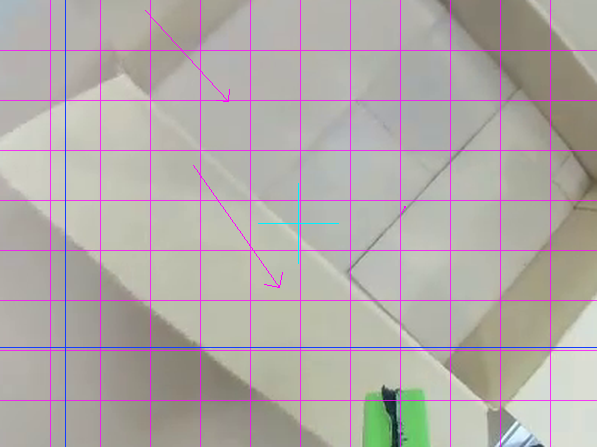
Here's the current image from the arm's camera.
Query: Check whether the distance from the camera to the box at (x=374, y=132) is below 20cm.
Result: No.
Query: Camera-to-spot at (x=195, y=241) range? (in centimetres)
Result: 27.9
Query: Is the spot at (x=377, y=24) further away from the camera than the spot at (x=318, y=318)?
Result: Yes.
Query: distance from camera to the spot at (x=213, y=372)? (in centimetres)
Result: 43.0
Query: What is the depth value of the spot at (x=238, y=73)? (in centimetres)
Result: 42.8
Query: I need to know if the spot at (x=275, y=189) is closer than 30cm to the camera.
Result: No.
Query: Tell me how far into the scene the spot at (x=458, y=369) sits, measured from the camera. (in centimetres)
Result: 43.7
